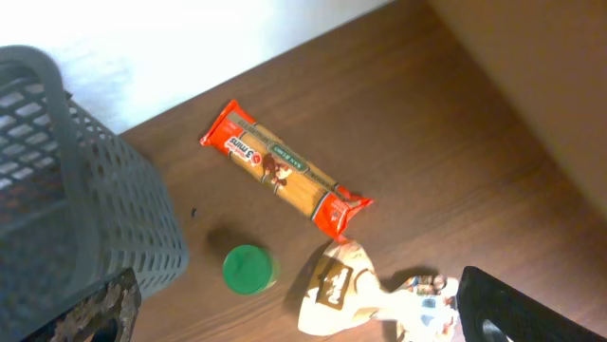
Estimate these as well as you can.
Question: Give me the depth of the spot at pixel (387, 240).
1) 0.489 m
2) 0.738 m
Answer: 1)

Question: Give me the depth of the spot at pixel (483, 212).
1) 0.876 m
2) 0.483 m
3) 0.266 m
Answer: 2)

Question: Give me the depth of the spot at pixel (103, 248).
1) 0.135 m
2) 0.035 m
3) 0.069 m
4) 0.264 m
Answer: 4)

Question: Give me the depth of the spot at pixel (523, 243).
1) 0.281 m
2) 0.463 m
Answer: 2)

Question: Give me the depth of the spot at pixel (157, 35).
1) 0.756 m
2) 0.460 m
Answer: 2)

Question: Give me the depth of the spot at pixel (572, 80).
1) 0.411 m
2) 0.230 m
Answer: 1)

